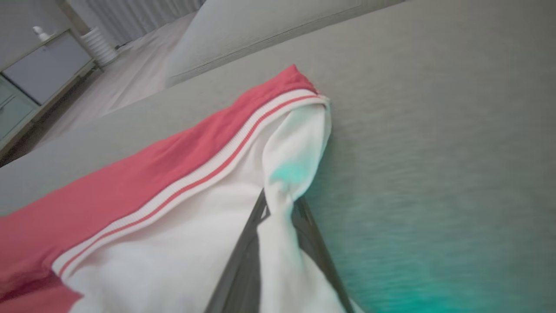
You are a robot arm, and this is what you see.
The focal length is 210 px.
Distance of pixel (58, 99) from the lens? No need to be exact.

Around 2.12 m

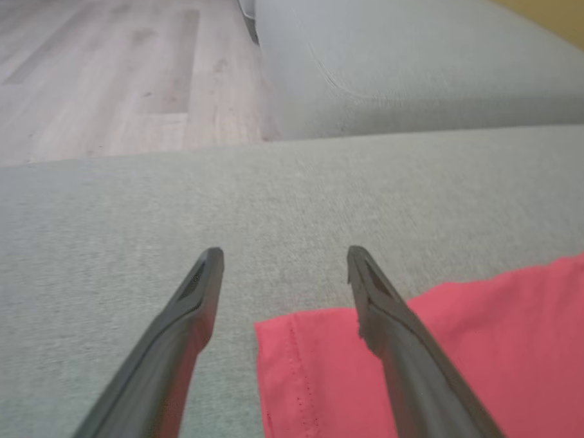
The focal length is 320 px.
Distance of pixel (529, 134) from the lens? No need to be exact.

Around 0.32 m

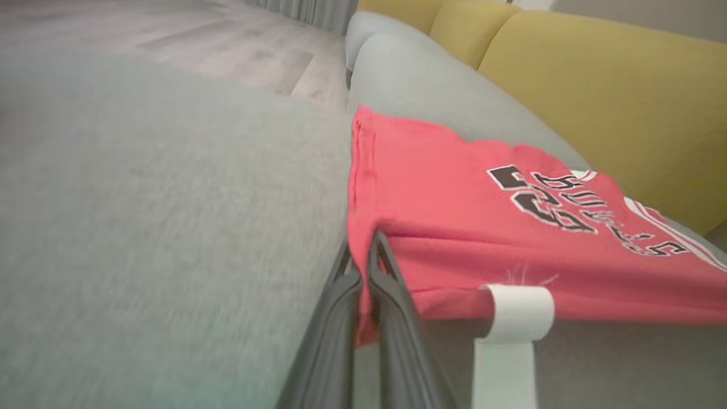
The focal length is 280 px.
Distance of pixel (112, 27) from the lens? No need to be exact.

Around 1.28 m

